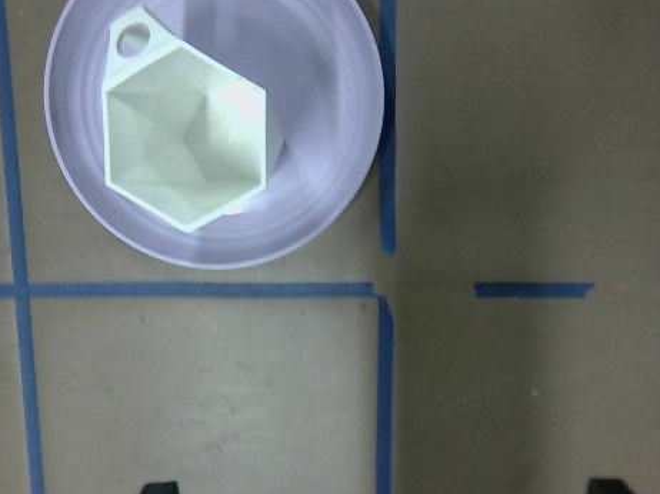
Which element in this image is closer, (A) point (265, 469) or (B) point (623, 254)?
(B) point (623, 254)

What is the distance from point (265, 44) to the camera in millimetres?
398

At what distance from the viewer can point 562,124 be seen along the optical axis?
399 mm

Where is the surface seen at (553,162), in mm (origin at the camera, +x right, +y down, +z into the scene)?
(137, -52, 403)

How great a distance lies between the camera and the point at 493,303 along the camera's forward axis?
1.376 feet

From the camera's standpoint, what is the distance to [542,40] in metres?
0.391

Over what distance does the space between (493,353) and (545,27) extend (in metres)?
0.203

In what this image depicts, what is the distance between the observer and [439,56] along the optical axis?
0.396m

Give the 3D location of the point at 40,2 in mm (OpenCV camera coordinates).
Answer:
(-178, -151, 407)

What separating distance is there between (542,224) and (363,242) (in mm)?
111

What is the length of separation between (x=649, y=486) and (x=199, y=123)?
1.226ft

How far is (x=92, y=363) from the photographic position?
0.444 meters

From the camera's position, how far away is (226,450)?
1.470ft

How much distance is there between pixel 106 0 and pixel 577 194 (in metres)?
0.305

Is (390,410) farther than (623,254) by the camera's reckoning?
Yes

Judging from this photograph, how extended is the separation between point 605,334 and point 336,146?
20.8 cm

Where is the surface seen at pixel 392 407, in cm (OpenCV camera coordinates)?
(4.1, 10.6, 43.5)

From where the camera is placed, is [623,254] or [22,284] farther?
[22,284]

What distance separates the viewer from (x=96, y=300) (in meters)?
0.436

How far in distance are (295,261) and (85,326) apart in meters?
0.147

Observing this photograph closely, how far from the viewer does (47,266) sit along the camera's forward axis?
0.435 metres
